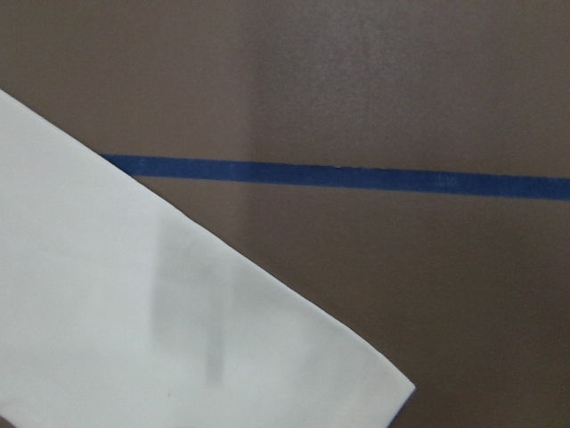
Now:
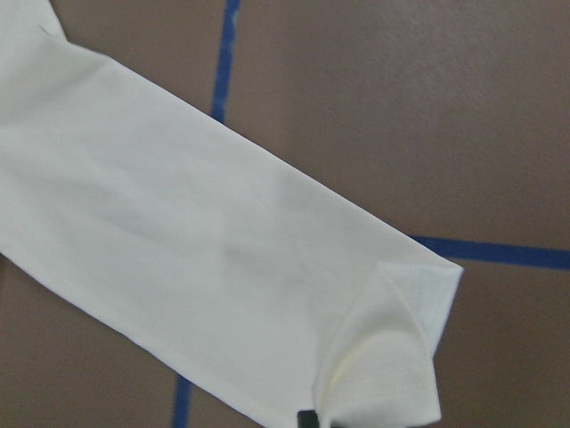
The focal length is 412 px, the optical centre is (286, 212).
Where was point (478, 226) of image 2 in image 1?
[200, 143]
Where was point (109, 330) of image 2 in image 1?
out of view
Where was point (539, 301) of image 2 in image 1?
[258, 221]
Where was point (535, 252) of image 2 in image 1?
[256, 168]
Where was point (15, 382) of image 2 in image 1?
out of view
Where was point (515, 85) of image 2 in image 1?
out of view
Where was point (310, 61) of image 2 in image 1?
out of view
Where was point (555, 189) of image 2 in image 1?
[279, 98]
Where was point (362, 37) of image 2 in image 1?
out of view
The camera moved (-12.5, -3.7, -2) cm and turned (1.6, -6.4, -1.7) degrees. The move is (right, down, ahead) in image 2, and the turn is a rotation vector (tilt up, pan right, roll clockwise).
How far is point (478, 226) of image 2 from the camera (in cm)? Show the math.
Match in image 1: (200, 143)
Lens distortion: small
Without the rotation = (200, 143) rotated by (-1.6, 6.4, 1.7) degrees = (249, 154)
Shift in x = 249 - 478 = -229 px
Pixels from centre = 249 - 286 = -37 px
Depth = (focal length * move right - pixels from centre * move ahead) / shift = (412 * (-12.5) - (-37) * (-2)) / (-229) = (-5150 - 74) / (-229) = -5224 / (-229) = 22.8 cm
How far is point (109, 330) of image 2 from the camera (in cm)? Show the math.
Match in image 1: out of view, so can't triangulate
Estimated depth: about 26.2 cm
